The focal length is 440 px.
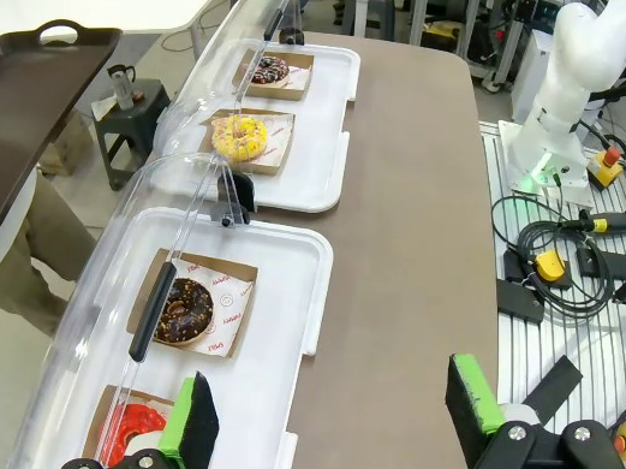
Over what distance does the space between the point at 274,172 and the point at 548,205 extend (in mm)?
625

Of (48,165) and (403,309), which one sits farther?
(48,165)

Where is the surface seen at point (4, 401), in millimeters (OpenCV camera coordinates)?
(-1133, 614, 1232)

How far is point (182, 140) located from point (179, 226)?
0.15 meters

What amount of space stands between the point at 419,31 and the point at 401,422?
2.15 m

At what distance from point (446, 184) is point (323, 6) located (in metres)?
2.82

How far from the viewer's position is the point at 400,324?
0.57 metres

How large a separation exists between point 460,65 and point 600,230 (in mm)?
491

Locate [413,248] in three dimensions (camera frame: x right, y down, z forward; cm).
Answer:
(15.0, 2.0, 63.7)

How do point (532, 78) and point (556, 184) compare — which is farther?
point (532, 78)

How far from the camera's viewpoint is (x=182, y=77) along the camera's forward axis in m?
2.35

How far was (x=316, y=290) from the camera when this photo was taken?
561mm

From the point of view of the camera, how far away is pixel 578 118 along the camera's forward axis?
0.79 m

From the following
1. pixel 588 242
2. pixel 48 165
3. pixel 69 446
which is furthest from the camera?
pixel 48 165

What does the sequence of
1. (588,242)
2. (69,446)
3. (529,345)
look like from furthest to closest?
(588,242) > (529,345) > (69,446)

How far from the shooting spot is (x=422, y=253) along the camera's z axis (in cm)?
63.2

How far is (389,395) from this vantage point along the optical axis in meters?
0.51

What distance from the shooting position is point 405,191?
69.8 centimetres

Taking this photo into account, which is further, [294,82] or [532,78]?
[532,78]

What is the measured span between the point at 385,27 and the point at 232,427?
2346mm

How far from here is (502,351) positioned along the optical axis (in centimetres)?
69.6

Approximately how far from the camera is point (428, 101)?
84.1 centimetres

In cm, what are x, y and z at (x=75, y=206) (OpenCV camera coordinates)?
(-108.5, -13.4, 178.4)
